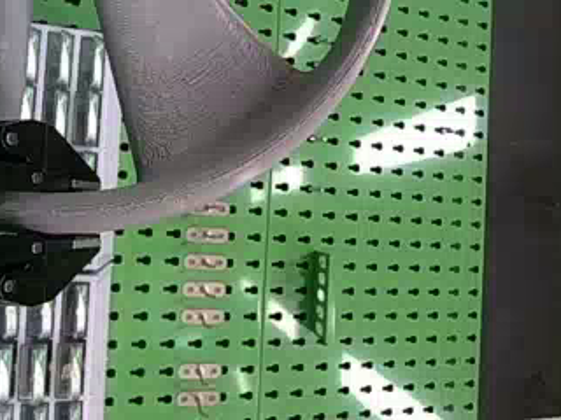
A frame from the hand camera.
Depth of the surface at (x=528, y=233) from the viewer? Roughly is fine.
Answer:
About 98 cm
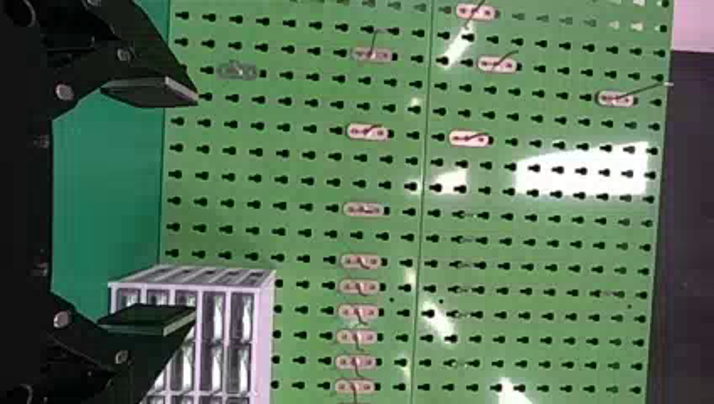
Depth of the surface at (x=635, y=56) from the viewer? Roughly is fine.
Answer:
About 72 cm
